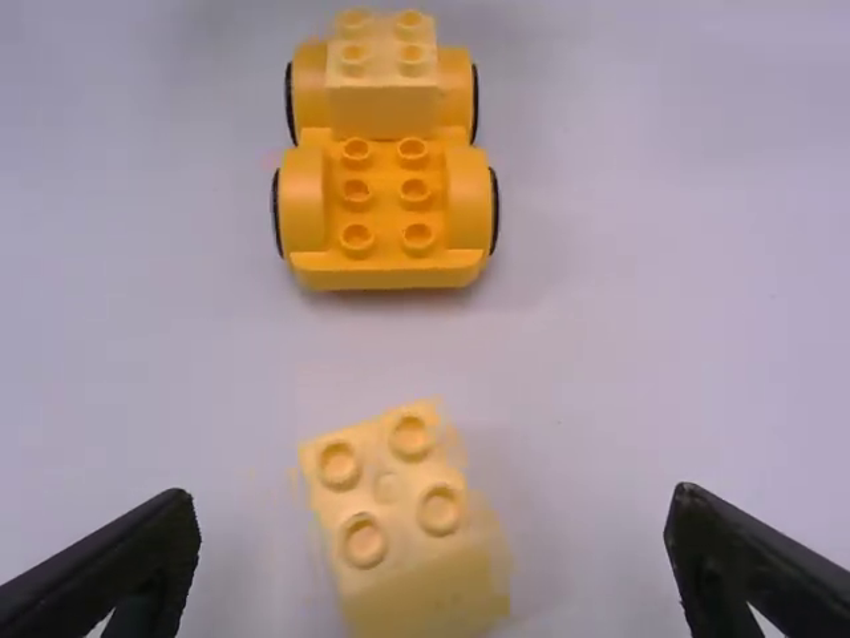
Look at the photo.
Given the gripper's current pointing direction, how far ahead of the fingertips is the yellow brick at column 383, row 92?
around 0.087 meters
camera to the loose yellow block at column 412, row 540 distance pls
around 0.098 meters
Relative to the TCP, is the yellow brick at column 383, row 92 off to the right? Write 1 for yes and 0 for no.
0
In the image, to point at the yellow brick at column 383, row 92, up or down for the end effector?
up
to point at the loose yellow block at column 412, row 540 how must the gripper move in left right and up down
left by 0.003 meters / down by 0.007 meters
